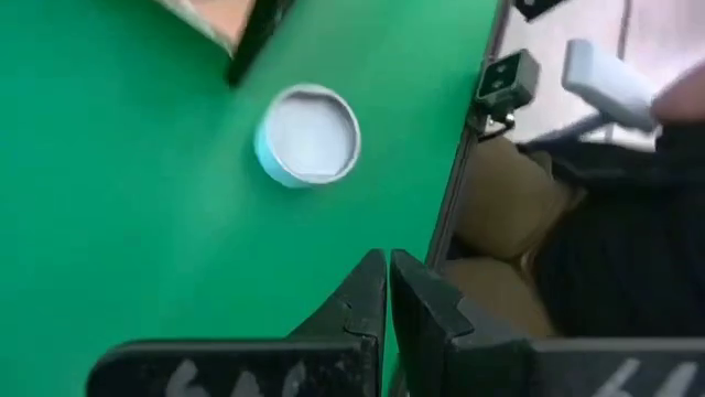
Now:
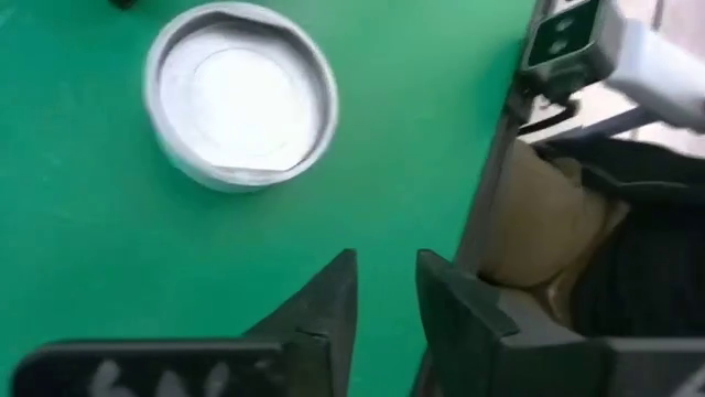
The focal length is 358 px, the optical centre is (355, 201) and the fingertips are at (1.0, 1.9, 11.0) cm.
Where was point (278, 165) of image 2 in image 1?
[329, 172]
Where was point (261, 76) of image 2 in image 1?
[318, 122]
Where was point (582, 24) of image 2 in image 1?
[511, 69]
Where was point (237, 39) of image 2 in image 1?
[306, 103]
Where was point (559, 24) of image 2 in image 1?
[498, 68]
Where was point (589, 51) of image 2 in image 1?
[515, 87]
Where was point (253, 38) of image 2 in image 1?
[313, 102]
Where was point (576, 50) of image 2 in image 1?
[508, 86]
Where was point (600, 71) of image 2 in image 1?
[523, 99]
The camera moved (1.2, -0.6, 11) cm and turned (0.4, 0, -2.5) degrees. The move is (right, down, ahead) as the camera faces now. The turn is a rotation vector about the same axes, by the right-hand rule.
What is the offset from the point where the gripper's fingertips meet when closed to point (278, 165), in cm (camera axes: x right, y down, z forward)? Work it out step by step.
In image 1: (329, 172)
Lens distortion: small
Corrected for the turn = (329, 172) rotated by (-0.4, 0, 2.5) degrees = (330, 173)
Parallax in x = 330 - 278 = 52 px
Pixels from centre = 330 - 355 = -25 px
Depth = (focal length * move right - pixels from centre * move ahead) / parallax = (358 * 1.2 - (-25) * 11) / 52 = (429.6 - (-275)) / 52 = 704.6 / 52 = 13.6 cm
Right of the camera = (x - centre x) * depth / focal length = (278 - 355) * 13.6 / 358 = -2.9 cm
Down from the camera = (y - centre y) * depth / focal length = (165 - 201) * 13.6 / 358 = -1.4 cm
Offset = (right, down, depth) - fingertips = (-2.9, -1.4, 13.6) - (1.0, 1.9, 11.0) = (-3.9, -3.3, 2.6) cm
Would the fingertips close on that exact spot? no
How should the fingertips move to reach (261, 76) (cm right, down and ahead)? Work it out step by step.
In image 1: (318, 122)
Lens distortion: small
Corrected for the turn = (318, 122) rotated by (-0.4, 0, 2.5) degrees = (321, 123)
Parallax in x = 321 - 261 = 60 px
Pixels from centre = 321 - 355 = -34 px
Depth = (focal length * move right - pixels from centre * move ahead) / parallax = (358 * 1.2 - (-34) * 11) / 60 = (429.6 - (-374)) / 60 = 803.6 / 60 = 13.4 cm
Right of the camera = (x - centre x) * depth / focal length = (261 - 355) * 13.4 / 358 = -3.5 cm
Down from the camera = (y - centre y) * depth / focal length = (76 - 201) * 13.4 / 358 = -4.7 cm
Offset = (right, down, depth) - fingertips = (-3.5, -4.7, 13.4) - (1.0, 1.9, 11.0) = (-4.5, -6.6, 2.4) cm
Would the fingertips close on that exact spot? no
